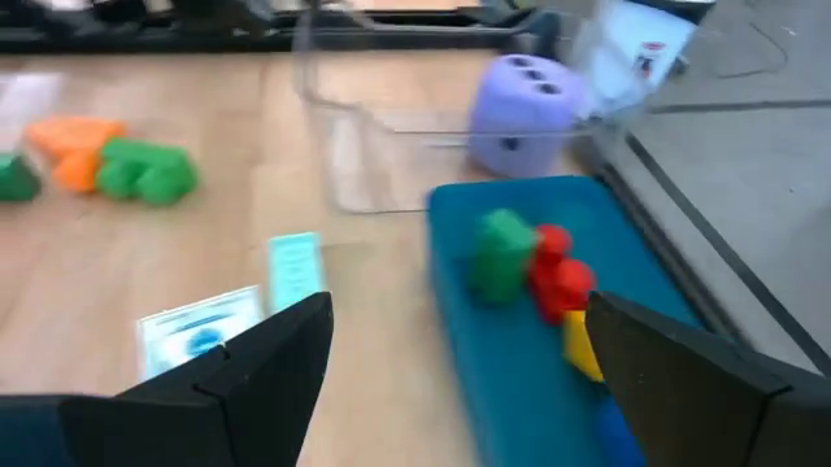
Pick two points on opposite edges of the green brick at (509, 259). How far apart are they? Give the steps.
True size ≈ 3.4 cm
Opposite edges: (475, 250), (529, 264)
Size in the image = √((529 - 475)² + (264 - 250)²) = 56 px
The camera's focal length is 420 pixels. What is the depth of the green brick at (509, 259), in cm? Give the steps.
Distance = focal length × true size / size in the image = 420 × 3.4 / 56 = 25.5 cm
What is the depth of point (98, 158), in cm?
32.2
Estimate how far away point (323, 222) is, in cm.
33.2
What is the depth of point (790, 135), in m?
2.204
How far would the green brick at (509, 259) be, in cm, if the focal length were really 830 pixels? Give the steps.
Distance = focal length × true size / size in the image = 830 × 3.4 / 56 = 50.4 cm
